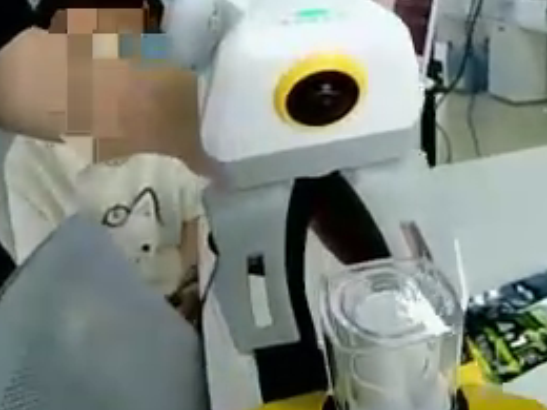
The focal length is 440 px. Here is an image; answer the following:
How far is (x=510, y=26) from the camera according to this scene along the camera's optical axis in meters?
3.045

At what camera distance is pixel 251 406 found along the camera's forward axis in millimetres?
350

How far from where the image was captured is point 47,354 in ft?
0.889

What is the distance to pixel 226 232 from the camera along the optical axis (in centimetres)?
16.1

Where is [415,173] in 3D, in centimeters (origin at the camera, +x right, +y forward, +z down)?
(5.4, 16.3, -1.2)

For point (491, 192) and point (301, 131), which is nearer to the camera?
point (301, 131)

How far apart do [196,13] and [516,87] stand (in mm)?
3792

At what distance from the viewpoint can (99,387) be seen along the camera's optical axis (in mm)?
290

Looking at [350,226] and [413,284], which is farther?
[350,226]

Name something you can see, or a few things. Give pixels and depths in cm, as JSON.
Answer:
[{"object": "green sachet", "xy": [539, 316], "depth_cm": 36.0}]

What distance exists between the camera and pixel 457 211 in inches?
22.56

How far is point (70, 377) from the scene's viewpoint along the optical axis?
0.275m

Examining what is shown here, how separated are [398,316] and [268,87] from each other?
73 millimetres

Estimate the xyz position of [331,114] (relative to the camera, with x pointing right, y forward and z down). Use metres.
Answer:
(0.017, 0.137, -0.028)

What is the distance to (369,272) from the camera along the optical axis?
100 millimetres

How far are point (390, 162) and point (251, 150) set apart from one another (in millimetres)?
55

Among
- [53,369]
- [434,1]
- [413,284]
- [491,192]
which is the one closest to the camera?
[413,284]

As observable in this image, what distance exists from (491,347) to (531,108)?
3536mm
